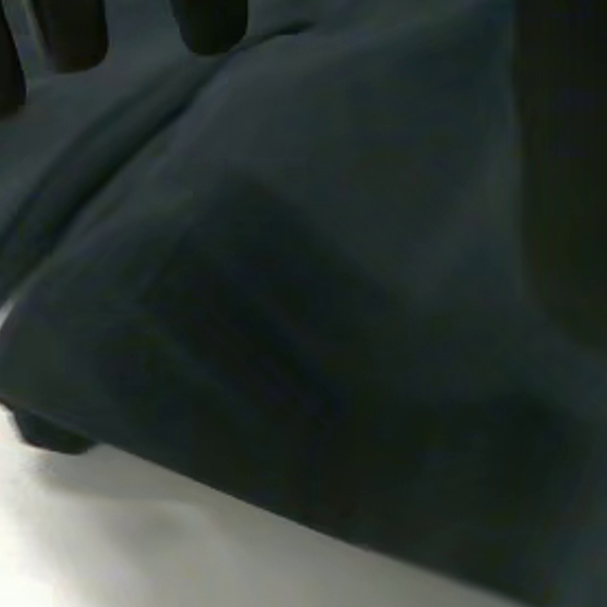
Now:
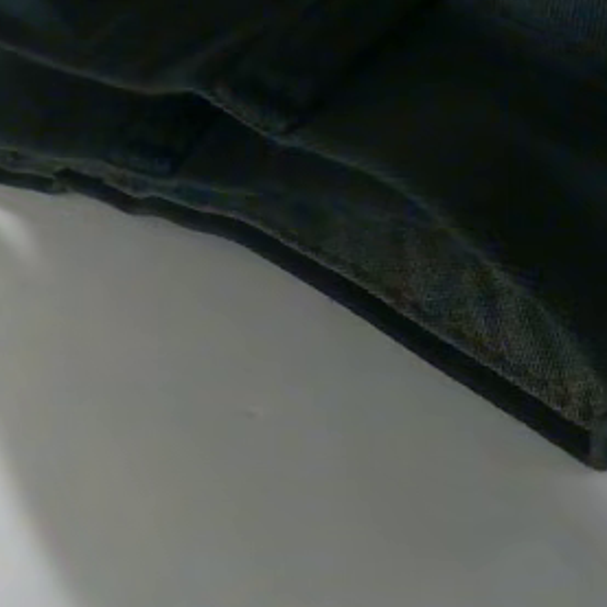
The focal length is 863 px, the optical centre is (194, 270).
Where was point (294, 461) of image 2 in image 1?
[264, 570]
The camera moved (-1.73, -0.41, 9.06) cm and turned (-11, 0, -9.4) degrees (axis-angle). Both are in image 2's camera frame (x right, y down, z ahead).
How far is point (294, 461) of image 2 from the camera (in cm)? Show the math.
Same point in image 1: (264, 570)
Lens distortion: small
Without the rotation = (264, 570) rotated by (11, 0, 9.4) degrees = (226, 401)
Parallax in x = 226 - 294 = -68 px
Pixels from centre = 226 - 194 = 32 px
Depth = (focal length * move right - pixels from centre * move ahead) / parallax = (863 * (-1.73) - 32 * 9.06) / (-68) = (-1492.99 - 289.92) / (-68) = -1782.91 / (-68) = 26.2 cm
